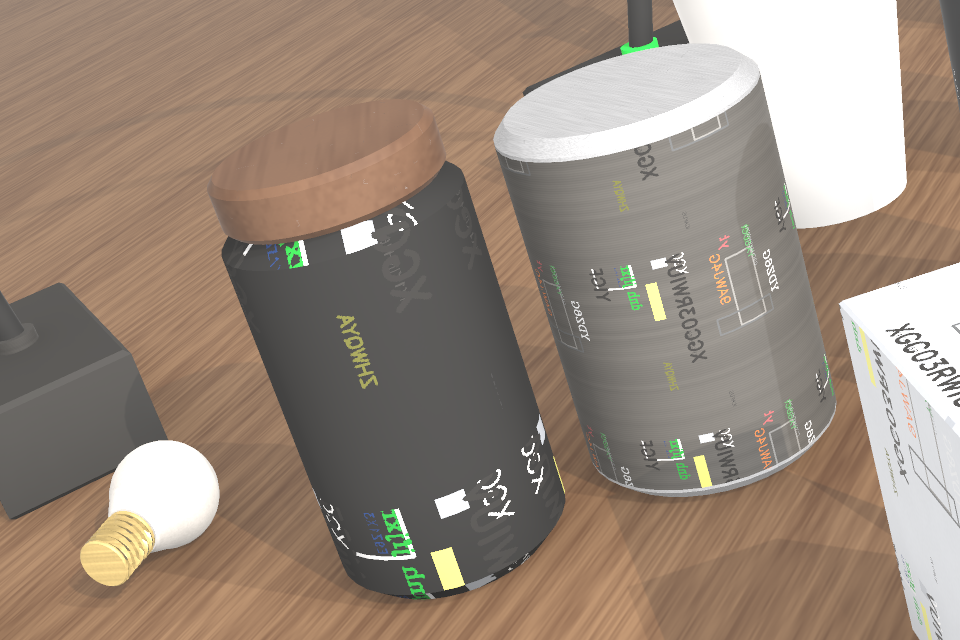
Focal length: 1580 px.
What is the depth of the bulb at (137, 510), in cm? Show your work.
Physical span ≈ 4.6 cm
Endpoints: (86, 542), (211, 466)
Apparent span = √((211 − 86)² + (542 − 466)²) = 146 px
Depth = focal length × physical span ÷ apparent span = 1580 × 4.6 ÷ 146 = 49.8 cm
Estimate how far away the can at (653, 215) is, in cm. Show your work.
Physical span ≈ 12.7 cm
Endpoints: (614, 57), (723, 491)
Apparent span = √((723 − 614)² + (491 − 57)²) = 447 px
Depth = focal length × physical span ÷ apparent span = 1580 × 12.7 ÷ 447 = 44.9 cm
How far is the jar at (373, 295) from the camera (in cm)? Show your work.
Physical span ≈ 13.4 cm
Endpoints: (304, 119), (486, 583)
Apparent span = √((486 − 304)² + (583 − 119)²) = 498 px
Depth = focal length × physical span ÷ apparent span = 1580 × 13.4 ÷ 498 = 42.5 cm
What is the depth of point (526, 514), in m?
0.43
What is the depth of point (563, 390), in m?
0.53
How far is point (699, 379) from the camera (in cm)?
42.1
